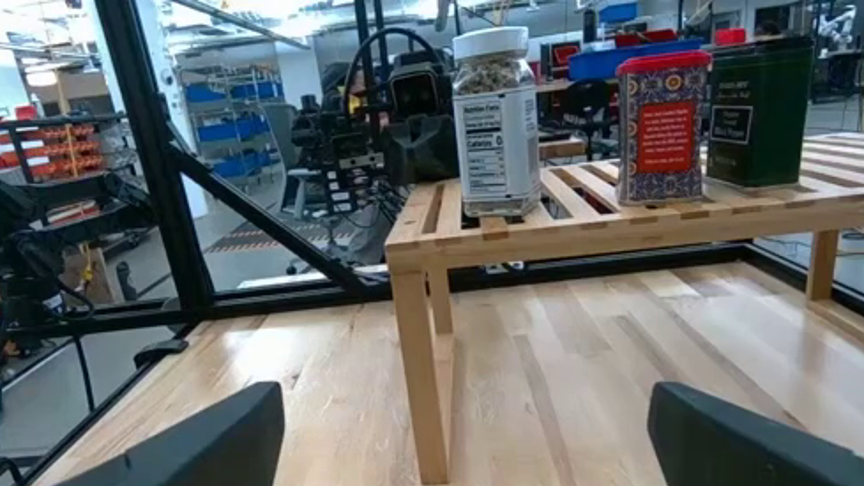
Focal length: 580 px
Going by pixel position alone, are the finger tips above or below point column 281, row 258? Below.
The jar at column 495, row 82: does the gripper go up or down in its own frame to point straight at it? Up.
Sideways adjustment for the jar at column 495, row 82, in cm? Right 3 cm.
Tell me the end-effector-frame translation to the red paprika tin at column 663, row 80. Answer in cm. Right 12 cm, then up 7 cm, then forward 25 cm.
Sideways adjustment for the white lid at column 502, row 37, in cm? Right 4 cm.
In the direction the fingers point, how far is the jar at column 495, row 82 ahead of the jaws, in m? 0.27 m.
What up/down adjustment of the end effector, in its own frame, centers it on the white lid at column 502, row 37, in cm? Up 9 cm.
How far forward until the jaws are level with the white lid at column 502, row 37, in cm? 26 cm.
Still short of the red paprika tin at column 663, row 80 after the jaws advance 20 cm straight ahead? Yes.
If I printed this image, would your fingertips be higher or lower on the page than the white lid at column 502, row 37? Lower.
